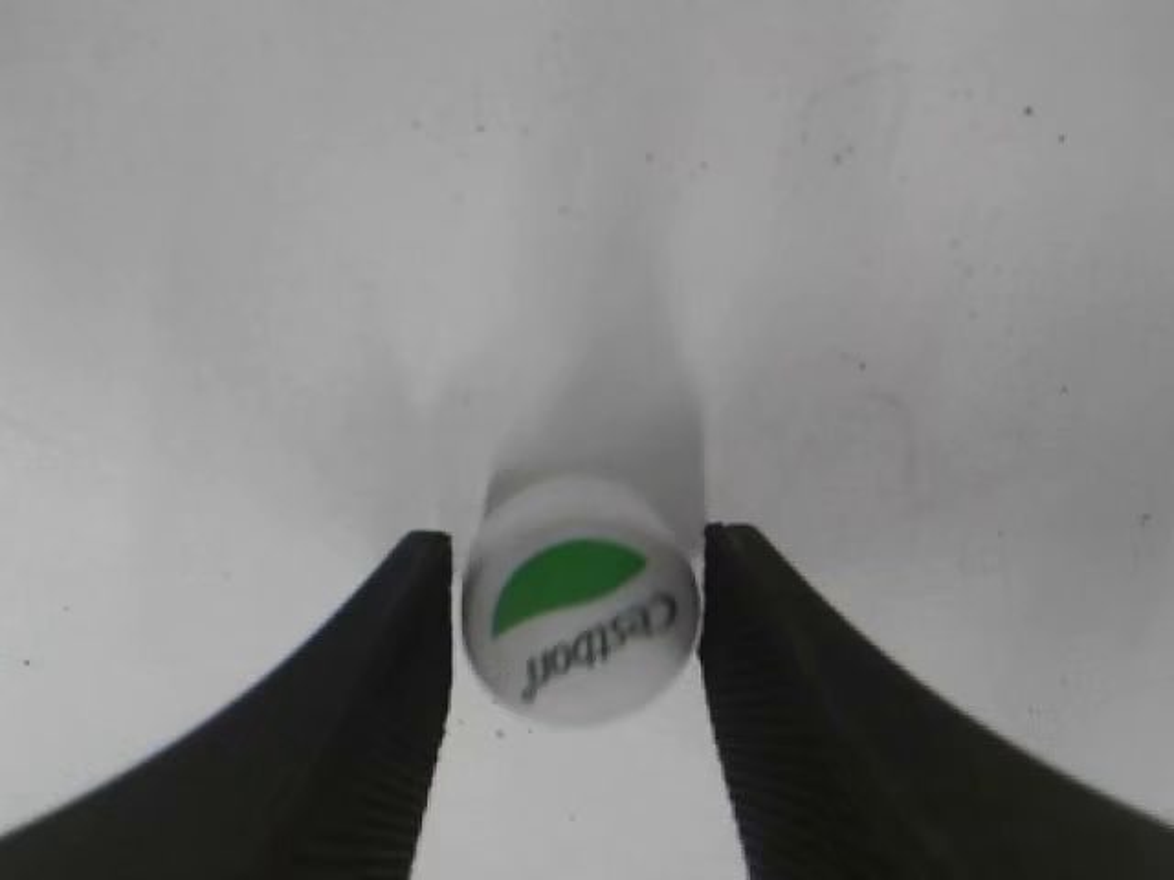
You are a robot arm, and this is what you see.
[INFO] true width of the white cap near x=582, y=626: 1.1in.
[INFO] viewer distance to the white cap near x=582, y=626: 4.4in.
